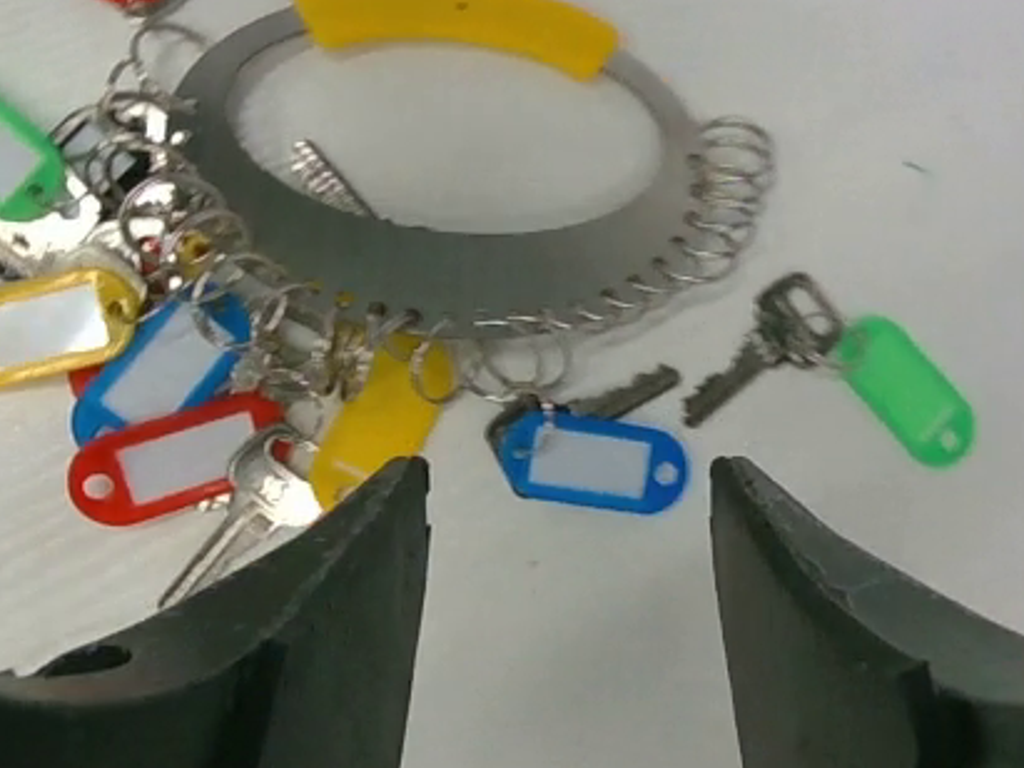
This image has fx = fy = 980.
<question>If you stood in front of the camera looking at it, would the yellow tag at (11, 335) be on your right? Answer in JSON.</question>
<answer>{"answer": "yes"}</answer>
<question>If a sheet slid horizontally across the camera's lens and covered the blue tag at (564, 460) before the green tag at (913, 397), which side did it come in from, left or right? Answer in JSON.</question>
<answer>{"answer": "left"}</answer>
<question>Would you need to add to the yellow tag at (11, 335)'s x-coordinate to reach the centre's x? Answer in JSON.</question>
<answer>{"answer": "yes"}</answer>
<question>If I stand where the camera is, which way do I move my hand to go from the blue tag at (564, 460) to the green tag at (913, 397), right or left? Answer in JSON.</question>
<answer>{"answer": "right"}</answer>
